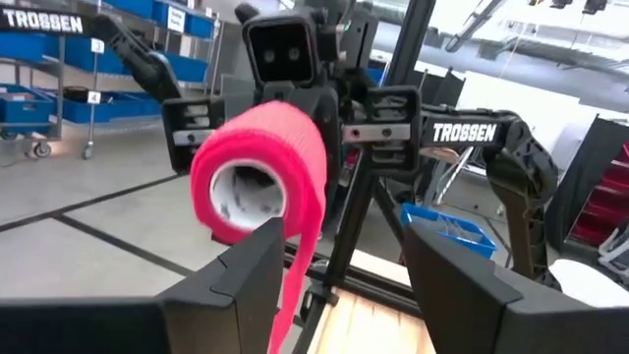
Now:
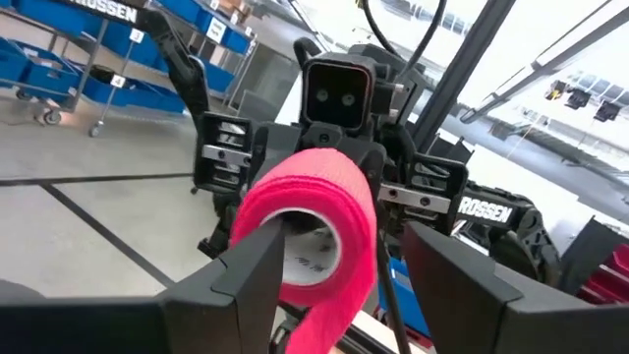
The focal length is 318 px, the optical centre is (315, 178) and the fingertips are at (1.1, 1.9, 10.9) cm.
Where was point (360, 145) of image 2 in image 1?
[309, 93]
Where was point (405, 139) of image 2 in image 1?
[365, 79]
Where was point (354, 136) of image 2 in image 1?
[308, 87]
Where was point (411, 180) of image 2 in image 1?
[375, 116]
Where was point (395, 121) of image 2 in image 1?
[355, 65]
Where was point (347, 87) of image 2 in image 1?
[289, 41]
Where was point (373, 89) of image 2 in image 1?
[316, 37]
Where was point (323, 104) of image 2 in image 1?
[273, 64]
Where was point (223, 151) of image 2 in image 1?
[192, 134]
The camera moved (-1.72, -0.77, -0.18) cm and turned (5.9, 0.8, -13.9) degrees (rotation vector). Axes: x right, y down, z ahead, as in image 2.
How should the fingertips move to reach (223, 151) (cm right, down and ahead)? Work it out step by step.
Same point in image 1: (192, 134)
Lens distortion: small
Corrected for the turn = (192, 134) rotated by (-5.9, -0.8, 13.9) degrees = (199, 138)
Parallax in x = 199 - 223 = -24 px
Pixels from centre = 199 - 315 = -116 px
Depth = (focal length × move right - pixels from centre × move ahead) / parallax = (318 × (-1.72) - (-116) × (-0.18)) / (-24) = (-546.96 - 20.88) / (-24) = -567.84 / (-24) = 23.7 cm
Right of the camera = (x - centre x) × depth / focal length = (223 - 315) × 23.7 / 318 = -6.9 cm
Down from the camera = (y - centre y) × depth / focal length = (151 - 178) × 23.7 / 318 = -2.0 cm
From the fingertips = (right, down, depth) - fingertips = (-6.9, -2.0, 23.7) - (1.1, 1.9, 10.9) = (-8.0, -3.9, 12.8) cm
Is that point where the fingertips would close? no
